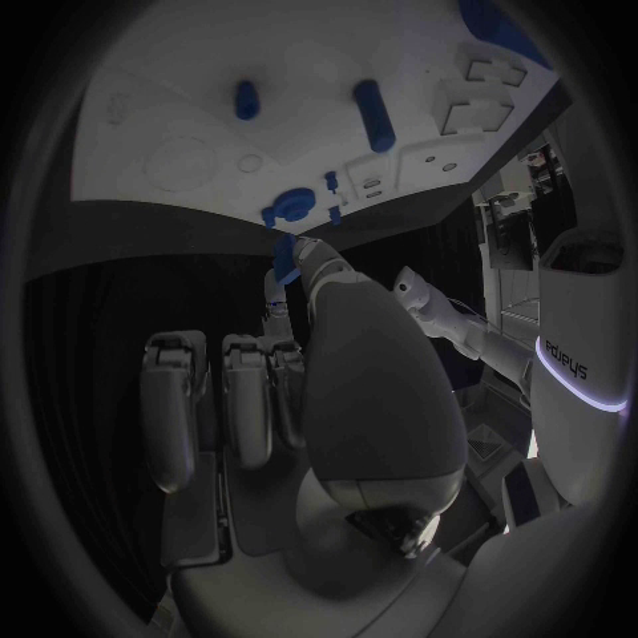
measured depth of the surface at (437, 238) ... 1.155 m
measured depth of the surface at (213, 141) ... 0.096 m
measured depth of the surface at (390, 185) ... 0.235 m
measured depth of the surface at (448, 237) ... 1.113 m
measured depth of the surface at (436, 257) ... 1.171 m
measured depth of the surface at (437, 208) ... 0.392 m
